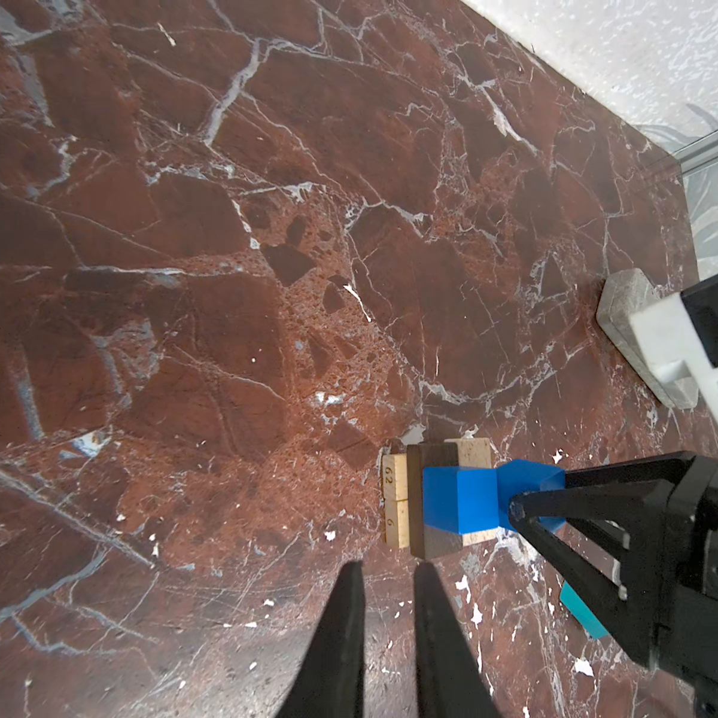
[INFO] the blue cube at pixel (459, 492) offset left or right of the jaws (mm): 35 to the right
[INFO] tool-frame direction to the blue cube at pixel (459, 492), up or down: down
